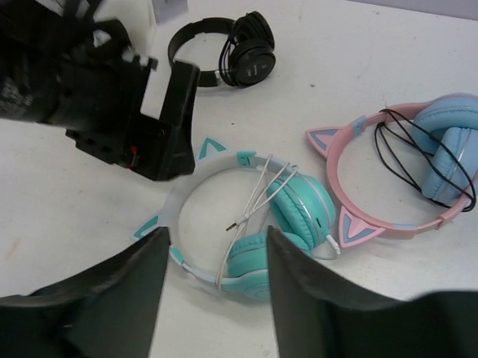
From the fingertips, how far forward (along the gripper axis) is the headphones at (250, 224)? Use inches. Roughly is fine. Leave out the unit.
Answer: 6
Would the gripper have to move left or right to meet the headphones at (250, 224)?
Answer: right
